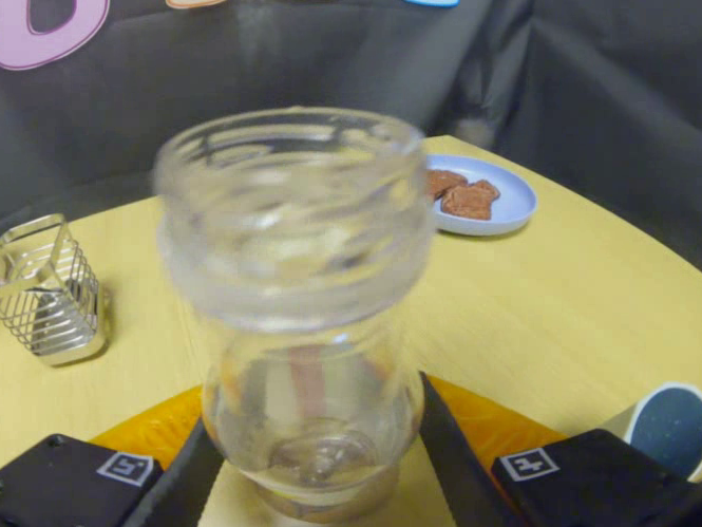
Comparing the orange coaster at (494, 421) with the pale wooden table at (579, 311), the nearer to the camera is the orange coaster.
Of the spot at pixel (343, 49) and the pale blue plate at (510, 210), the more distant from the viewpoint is the spot at pixel (343, 49).
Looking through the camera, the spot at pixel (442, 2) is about 54.7 cm away.
